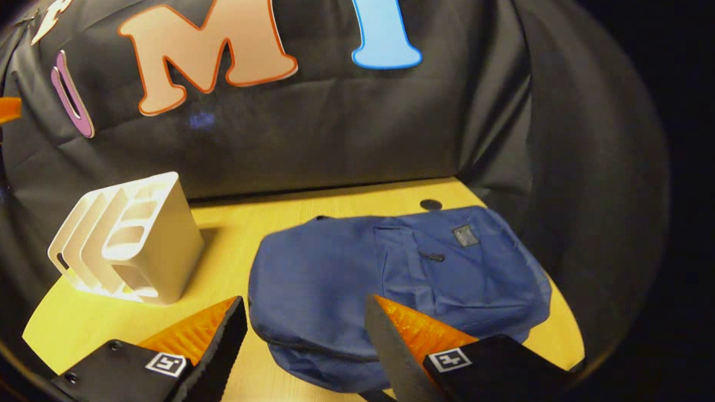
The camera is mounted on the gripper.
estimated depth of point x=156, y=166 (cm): 43.0
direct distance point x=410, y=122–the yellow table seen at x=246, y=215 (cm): 47.1
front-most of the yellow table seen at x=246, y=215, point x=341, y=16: point x=341, y=16
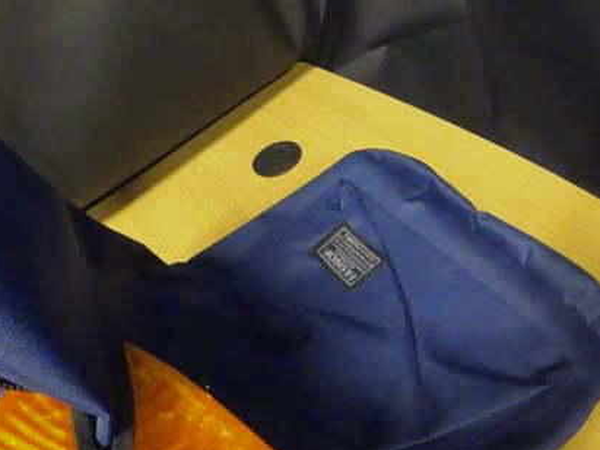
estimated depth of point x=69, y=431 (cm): 8.7
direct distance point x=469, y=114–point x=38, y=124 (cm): 56.2
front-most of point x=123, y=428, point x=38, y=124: point x=123, y=428
